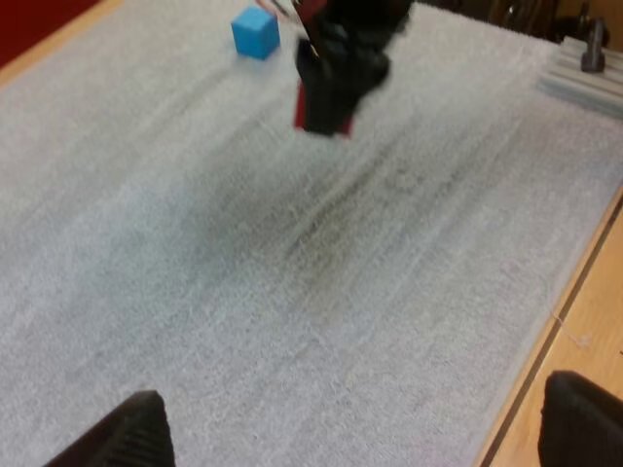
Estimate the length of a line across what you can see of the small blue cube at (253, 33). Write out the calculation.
Physical size ≈ 5.1 cm
Edge pixels: (235, 37), (277, 30)
Size in the image = √((277 - 235)² + (37 - 30)²) = 43 px
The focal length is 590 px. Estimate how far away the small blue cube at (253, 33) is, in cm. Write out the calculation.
Distance = focal length × physical size / size in the image = 590 × 5.1 / 43 = 70.0 cm
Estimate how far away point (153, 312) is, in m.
0.514
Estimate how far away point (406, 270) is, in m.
0.520
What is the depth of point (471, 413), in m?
0.440
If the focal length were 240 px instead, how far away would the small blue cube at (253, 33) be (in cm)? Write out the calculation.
Distance = focal length × physical size / size in the image = 240 × 5.1 / 43 = 28.5 cm
